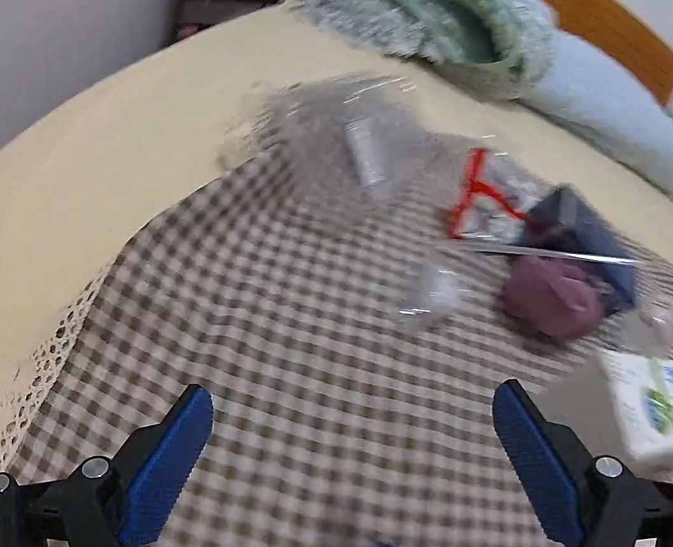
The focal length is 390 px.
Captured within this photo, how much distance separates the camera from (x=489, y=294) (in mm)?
290

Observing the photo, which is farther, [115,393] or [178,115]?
[178,115]

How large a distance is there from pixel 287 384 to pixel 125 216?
16.0 cm

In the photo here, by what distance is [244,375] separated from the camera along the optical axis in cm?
19.2

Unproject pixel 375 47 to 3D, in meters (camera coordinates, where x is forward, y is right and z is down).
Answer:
(0.737, 0.079, -0.489)

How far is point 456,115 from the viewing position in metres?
0.634

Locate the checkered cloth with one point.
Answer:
[261,339]

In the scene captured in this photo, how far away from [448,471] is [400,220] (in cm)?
20.2

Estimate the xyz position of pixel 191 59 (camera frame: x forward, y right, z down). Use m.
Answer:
(0.463, -0.206, -0.302)

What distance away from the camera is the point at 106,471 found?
0.064 meters

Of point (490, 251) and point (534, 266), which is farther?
point (490, 251)

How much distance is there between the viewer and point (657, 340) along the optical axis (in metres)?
0.363

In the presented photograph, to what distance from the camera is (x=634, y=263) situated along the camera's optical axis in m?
0.299

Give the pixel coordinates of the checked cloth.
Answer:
[293,339]

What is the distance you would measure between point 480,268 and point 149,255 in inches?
9.78

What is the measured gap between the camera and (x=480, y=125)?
2.122 ft

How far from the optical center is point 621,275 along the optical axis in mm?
280

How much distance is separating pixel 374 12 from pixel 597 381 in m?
0.841
